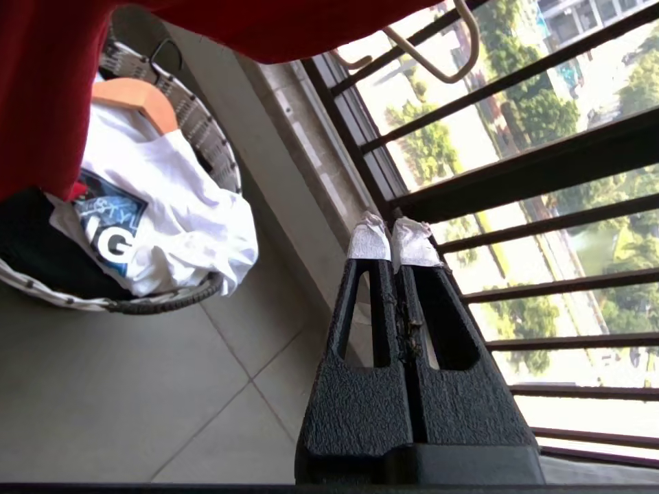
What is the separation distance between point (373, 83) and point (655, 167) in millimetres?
507

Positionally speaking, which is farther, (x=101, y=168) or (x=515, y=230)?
(x=515, y=230)

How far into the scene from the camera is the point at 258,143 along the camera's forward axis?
967 mm

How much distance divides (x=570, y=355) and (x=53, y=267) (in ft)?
3.046

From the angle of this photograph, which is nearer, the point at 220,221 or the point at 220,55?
the point at 220,221

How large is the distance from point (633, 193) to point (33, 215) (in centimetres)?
85.1

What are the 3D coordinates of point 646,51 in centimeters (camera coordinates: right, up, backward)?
(44.6, 27.6, -59.4)

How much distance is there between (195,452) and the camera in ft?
2.933

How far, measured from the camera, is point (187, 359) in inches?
36.48

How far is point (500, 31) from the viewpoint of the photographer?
0.686 m

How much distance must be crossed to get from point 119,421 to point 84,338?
0.534 ft

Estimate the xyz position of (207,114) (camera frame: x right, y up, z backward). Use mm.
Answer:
(-182, 200, -675)

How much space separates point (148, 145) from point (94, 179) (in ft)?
0.328

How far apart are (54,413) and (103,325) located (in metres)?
0.162

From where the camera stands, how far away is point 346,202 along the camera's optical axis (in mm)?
925

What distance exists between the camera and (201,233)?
610mm

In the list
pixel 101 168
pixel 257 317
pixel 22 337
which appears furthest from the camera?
pixel 257 317

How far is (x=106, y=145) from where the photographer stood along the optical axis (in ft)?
1.880

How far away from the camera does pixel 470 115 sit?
2.602 feet

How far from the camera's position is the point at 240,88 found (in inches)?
35.92

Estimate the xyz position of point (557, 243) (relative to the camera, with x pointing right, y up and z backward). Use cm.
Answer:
(42.6, 0.7, -80.2)

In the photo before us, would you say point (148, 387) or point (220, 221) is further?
point (148, 387)

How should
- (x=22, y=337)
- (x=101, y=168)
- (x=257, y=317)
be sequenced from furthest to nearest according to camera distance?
1. (x=257, y=317)
2. (x=22, y=337)
3. (x=101, y=168)
